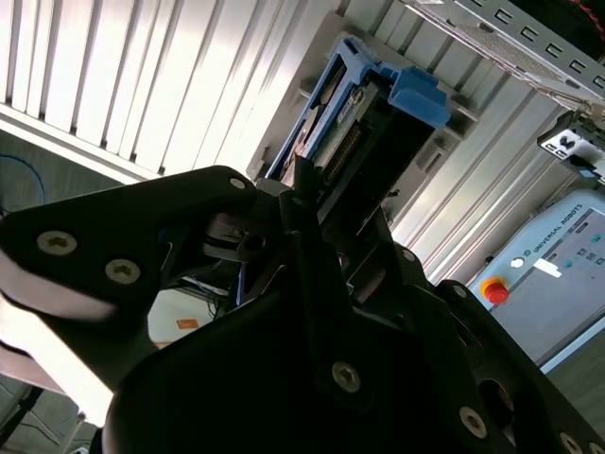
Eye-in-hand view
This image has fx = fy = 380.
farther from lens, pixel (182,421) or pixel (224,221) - Pixel (224,221).
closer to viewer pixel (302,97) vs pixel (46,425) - Pixel (302,97).
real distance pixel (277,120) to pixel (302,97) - 0.040 meters.
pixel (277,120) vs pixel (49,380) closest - Pixel (49,380).
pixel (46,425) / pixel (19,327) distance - 2.744 meters.
